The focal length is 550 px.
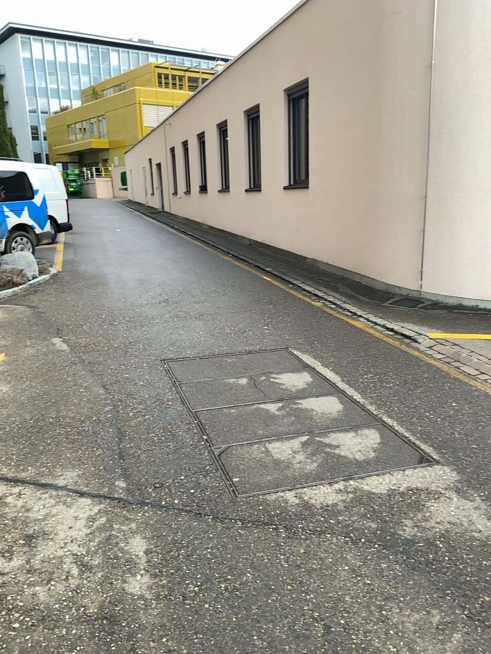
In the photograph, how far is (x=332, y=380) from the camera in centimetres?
430

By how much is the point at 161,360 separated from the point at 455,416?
2.43m

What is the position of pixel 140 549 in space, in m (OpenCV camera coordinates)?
(-0.44, 0.97, 2.31)

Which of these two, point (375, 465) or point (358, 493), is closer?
point (358, 493)

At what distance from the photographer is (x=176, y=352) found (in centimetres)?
496

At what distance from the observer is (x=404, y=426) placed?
3.51 metres

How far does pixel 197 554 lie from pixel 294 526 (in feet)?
1.55

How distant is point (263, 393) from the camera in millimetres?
4059

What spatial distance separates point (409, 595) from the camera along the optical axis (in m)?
2.07

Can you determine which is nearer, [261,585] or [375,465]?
[261,585]

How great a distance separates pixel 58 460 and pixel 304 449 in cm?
141

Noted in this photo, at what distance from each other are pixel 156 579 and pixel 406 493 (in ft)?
4.38

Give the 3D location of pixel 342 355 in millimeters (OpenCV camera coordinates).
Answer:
(885, 318, 4906)

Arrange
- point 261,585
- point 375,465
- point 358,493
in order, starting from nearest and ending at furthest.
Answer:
point 261,585, point 358,493, point 375,465

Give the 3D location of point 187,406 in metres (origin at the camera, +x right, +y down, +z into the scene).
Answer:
(-0.41, 0.61, 3.83)

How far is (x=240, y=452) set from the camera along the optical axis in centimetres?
319

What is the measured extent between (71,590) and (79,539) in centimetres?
32

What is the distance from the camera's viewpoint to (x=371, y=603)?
6.67ft

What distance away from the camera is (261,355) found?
4898mm

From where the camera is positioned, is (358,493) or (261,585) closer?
(261,585)

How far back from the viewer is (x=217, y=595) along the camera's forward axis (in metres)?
2.06

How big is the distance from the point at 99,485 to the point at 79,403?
3.70 ft

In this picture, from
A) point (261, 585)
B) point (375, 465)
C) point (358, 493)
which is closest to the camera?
point (261, 585)
